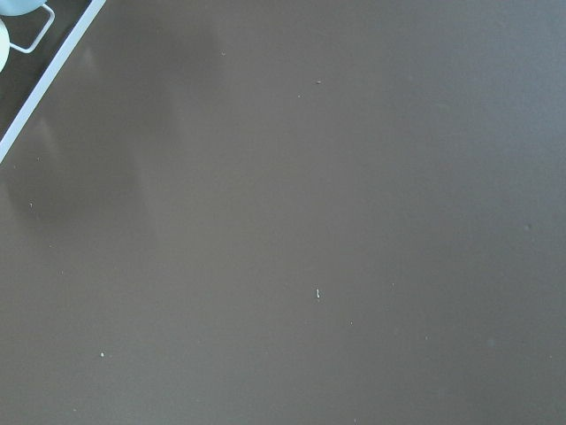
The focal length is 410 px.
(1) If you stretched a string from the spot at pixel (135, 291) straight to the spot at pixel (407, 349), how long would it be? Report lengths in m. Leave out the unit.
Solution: 0.258
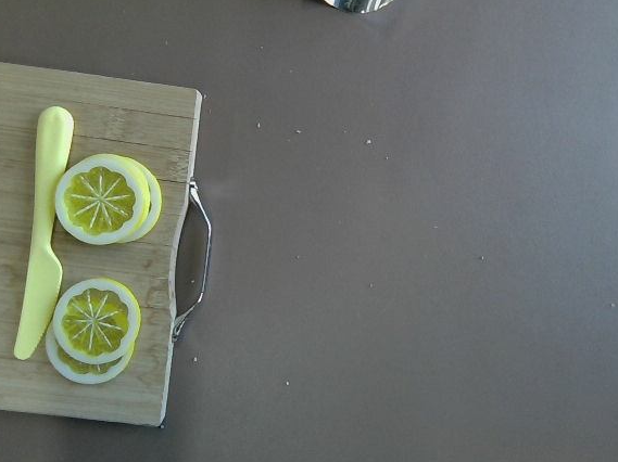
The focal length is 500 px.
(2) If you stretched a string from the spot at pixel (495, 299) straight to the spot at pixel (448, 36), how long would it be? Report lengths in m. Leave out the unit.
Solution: 0.197
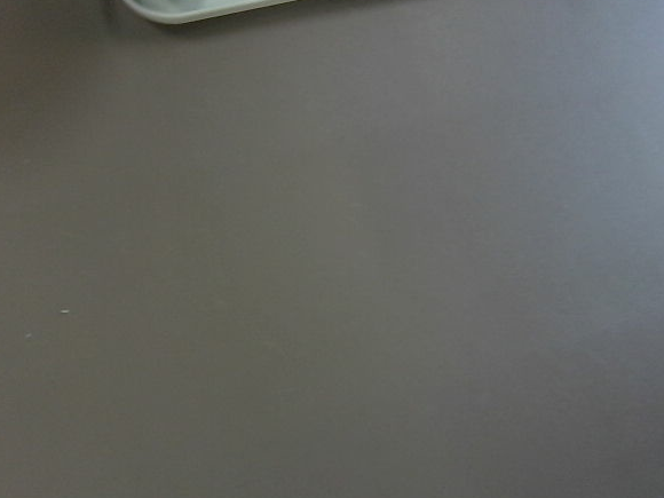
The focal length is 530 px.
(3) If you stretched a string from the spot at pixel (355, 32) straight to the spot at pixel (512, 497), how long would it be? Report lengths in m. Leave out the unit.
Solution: 0.306
